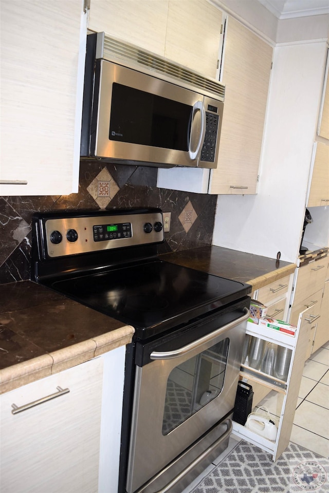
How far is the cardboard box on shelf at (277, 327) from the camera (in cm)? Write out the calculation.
Endpoints: (259, 318), (295, 332)
Physical size ≈ 17.1 cm
Size in pixels = √((295 - 259)² + (332 - 318)²) = 39 px
Focal length ≈ 390 px
Depth = focal length · physical size / size in pixels = 390 · 17.1 / 39 = 171.0 cm
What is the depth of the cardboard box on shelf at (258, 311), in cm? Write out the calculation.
Endpoints: (257, 301), (257, 323)
Physical size ≈ 10.6 cm
Size in pixels = 323 - 301 = 22 px
Depth = focal length · physical size / size in pixels = 390 · 10.6 / 22 = 187.9 cm
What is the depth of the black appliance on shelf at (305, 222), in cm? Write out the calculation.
Endpoints: (309, 210), (302, 254)
Physical size ≈ 30.0 cm
Size in pixels = √((309 - 302)² + (254 - 210)²) = 45 px
Depth = focal length · physical size / size in pixels = 390 · 30.0 / 45 = 260.0 cm
